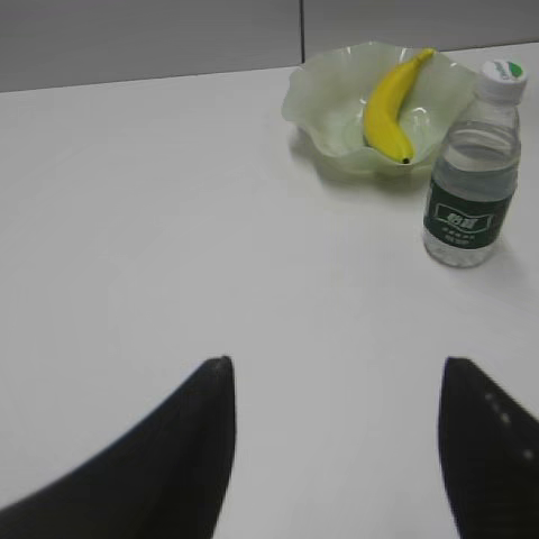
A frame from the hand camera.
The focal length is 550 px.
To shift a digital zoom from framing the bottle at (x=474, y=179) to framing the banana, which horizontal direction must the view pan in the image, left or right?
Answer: Left.
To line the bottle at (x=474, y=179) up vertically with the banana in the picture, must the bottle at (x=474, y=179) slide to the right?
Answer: No.
